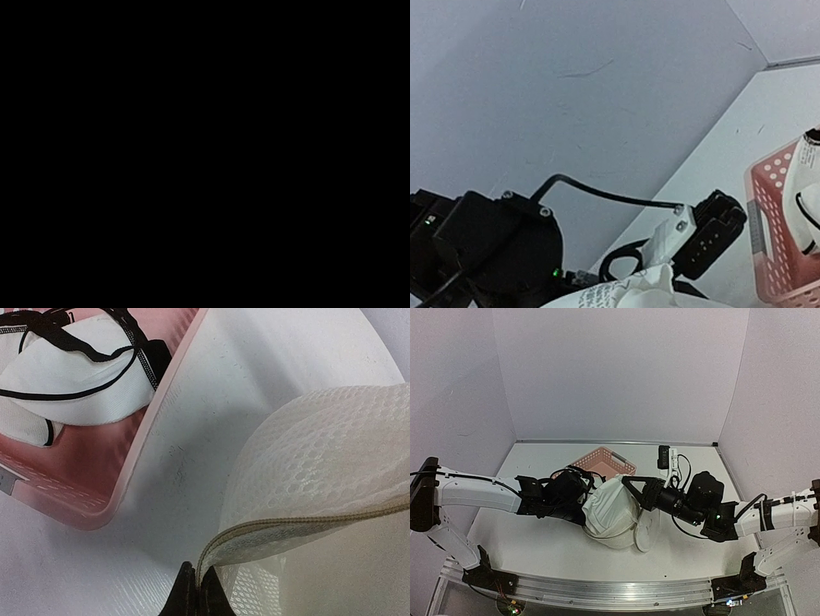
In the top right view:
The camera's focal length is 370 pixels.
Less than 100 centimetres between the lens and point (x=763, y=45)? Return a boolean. True
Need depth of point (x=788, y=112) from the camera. Point (x=788, y=112) sits about 62.3 centimetres away.
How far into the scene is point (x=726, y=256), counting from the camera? About 48.5 centimetres from the camera.
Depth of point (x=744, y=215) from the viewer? The depth is 20.7 centimetres.
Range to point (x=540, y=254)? 18.8 centimetres.
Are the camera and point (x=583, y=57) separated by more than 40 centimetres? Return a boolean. True
